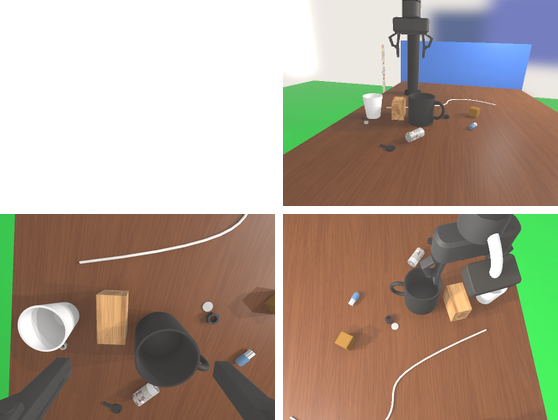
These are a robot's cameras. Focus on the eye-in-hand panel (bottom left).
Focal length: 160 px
**Question:** closer to the fingers: the block located at (x=112, y=317) or the mug located at (x=166, y=351)
Return JSON.
**Answer:** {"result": "block"}

**Question:** What forward distance along the approach axis separates the fingertips from the coin in millimeters? Return JSON.
**Answer:** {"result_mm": 207}

**Question:** wrist view, how much up or down to line the jaws with the battery in millimeters? Return JSON. Positive means up.
**Answer:** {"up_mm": -178}

